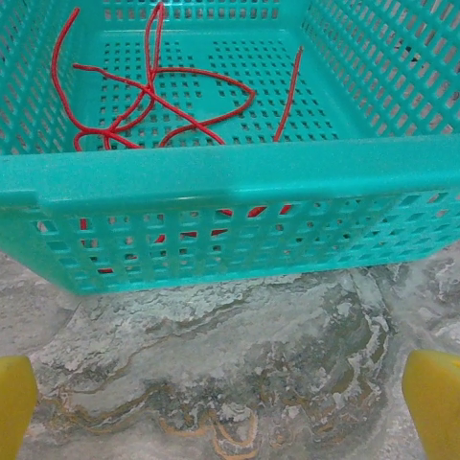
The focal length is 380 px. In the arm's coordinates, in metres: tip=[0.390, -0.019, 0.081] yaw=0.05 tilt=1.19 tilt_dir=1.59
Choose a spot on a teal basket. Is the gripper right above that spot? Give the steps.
Teal basket: pixel (397, 157)
Spot straight below the gripper: (211, 439)
Gap right in the image: about 0.040 m
Gap up in the image: about 0.034 m
Image right, in the arm's axes = (cos(yaw), sin(yaw)) = (cos(0.05), sin(0.05)) = (0.999, 0.050)
Image up, in the arm's axes = (-sin(yaw), cos(yaw)) = (-0.050, 0.999)
Move = gap right * image right + gap up * image up = 0.040 * (0.999, 0.050) + 0.034 * (-0.050, 0.999) = (0.038, 0.036) m
New position = tip + move = (0.390, -0.019) + (0.038, 0.036) = (0.428, 0.017) m
Distance to move = sqrt(0.038^2 + 0.036^2) = 0.052 m
Lined up (within 0.02 m)? 0.052 >= 0.02, so no
